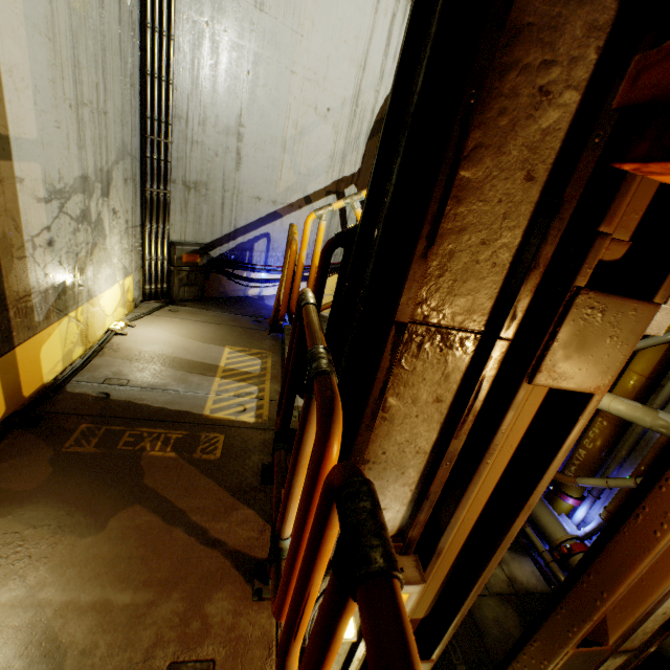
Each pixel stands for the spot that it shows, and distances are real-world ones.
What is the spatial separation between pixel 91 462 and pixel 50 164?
6.92 ft

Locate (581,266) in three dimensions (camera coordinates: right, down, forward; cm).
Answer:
(98, -27, 134)

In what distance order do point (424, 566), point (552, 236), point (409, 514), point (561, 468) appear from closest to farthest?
point (552, 236)
point (409, 514)
point (424, 566)
point (561, 468)

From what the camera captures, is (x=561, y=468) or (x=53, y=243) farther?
(x=561, y=468)

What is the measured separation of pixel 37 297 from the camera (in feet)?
8.09

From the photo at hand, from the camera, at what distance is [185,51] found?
12.4 ft

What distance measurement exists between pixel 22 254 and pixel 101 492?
166 cm

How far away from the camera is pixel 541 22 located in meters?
1.04

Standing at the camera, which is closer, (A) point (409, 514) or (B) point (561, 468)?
(A) point (409, 514)

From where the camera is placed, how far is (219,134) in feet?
14.3

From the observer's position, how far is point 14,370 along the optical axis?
234 centimetres

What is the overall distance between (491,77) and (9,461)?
313cm

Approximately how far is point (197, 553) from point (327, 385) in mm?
1439

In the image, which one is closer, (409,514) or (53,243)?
(409,514)

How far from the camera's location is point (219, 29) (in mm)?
3889

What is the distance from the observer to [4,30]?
6.16 feet

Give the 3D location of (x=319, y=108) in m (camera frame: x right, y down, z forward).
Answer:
(-0.23, -3.48, 5.14)

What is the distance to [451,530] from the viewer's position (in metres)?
1.95

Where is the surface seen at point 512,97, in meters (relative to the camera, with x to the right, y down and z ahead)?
(0.59, -0.79, 1.12)

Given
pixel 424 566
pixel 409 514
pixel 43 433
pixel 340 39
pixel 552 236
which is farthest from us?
pixel 340 39

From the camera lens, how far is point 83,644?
1.40m

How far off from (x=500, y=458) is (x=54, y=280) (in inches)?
136

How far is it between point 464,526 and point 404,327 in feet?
5.46
